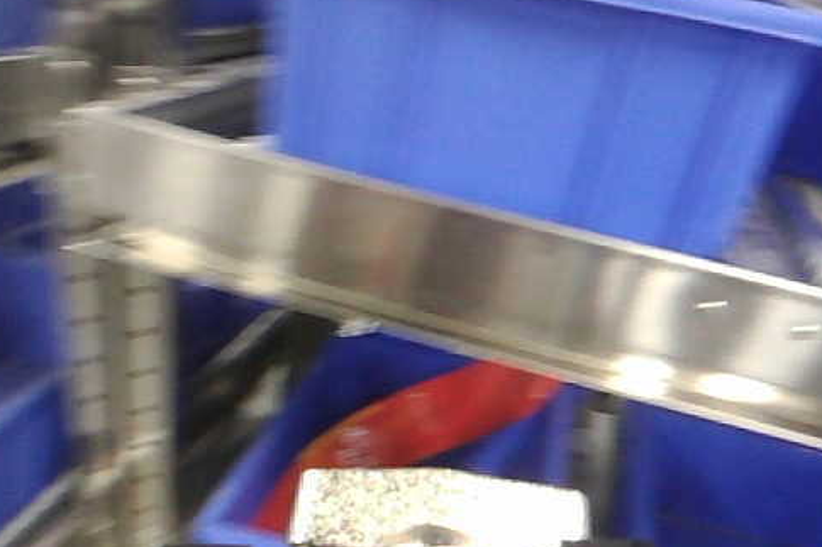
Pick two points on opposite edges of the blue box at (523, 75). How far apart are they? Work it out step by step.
Actual size ≈ 31.4 cm
Opposite edges: (286, 21), (778, 135)
Size in the image = √((778 − 286)² + (135 − 21)²) = 505 px
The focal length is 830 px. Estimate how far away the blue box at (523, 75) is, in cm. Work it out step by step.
Distance from the camera = focal length × actual size / size in the image = 830 × 31.4 / 505 = 51.6 cm
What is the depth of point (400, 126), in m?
0.55
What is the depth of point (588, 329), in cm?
56.5
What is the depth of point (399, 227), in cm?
56.1
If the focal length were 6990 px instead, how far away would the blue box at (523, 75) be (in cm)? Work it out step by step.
Distance from the camera = focal length × actual size / size in the image = 6990 × 31.4 / 505 = 434.6 cm
